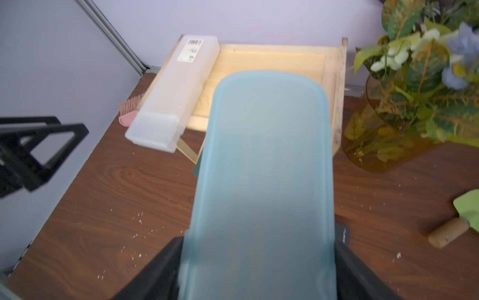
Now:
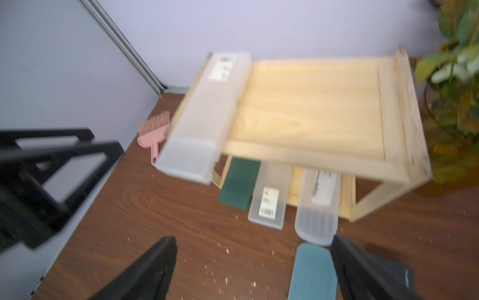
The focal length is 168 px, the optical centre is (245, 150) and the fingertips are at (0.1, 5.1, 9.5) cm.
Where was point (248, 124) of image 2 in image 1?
[211, 103]
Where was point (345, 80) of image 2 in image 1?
[297, 66]
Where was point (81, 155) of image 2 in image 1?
[56, 132]
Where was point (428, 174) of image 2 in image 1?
[338, 143]
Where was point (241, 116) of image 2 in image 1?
[206, 95]
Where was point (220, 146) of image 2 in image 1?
[185, 121]
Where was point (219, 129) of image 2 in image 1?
[183, 105]
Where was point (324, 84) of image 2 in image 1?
[279, 69]
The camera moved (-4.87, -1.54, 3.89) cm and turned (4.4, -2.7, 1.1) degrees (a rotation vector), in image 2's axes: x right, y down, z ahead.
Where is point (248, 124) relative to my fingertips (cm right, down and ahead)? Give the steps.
Match in image 1: (211, 103)
Lens distortion: small
With the camera's turn undone = (211, 103) rotated by (-4.4, 2.7, -1.1) degrees = (219, 118)
Disparity in x = 219 - 248 = -29 px
Pixels from centre = 219 - 245 = -26 px
Depth = (focal length × move right - pixels from centre × move ahead) / disparity = (168 × (-4.87) - (-26) × 3.89) / (-29) = (-818.16 - (-101.14)) / (-29) = -717.02 / (-29) = 24.7 cm
Right of the camera ≈ 0.6 cm
Down from the camera ≈ -3.5 cm
From the fingertips = (right, down, depth) - fingertips = (0.6, -3.5, 24.7) - (0.1, 5.1, 9.5) = (0.5, -8.6, 15.2) cm
Between the fingers? no
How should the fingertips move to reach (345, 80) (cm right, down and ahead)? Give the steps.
Match in image 1: (297, 66)
Lens distortion: small
With the camera's turn undone = (297, 66) rotated by (-4.4, 2.7, -1.1) degrees = (302, 79)
Disparity in x = 302 - 345 = -43 px
Pixels from centre = 302 - 245 = 57 px
Depth = (focal length × move right - pixels from centre × move ahead) / disparity = (168 × (-4.87) - 57 × 3.89) / (-43) = (-818.16 - 221.73) / (-43) = -1039.89 / (-43) = 24.2 cm
Right of the camera ≈ 14.4 cm
Down from the camera ≈ -9.3 cm
From the fingertips = (right, down, depth) - fingertips = (14.4, -9.3, 24.2) - (0.1, 5.1, 9.5) = (14.3, -14.4, 14.7) cm
Between the fingers? no
